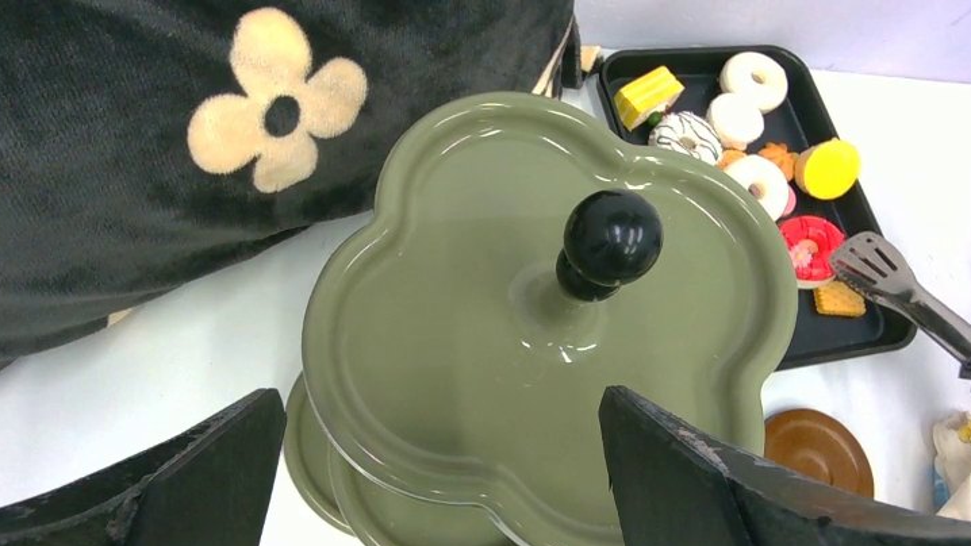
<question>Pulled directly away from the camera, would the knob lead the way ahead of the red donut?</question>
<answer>No.</answer>
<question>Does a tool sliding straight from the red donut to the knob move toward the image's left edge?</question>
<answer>Yes.</answer>
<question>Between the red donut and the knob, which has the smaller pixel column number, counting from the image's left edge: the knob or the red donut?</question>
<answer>The knob.</answer>
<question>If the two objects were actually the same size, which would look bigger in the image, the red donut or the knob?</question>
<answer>The knob.</answer>
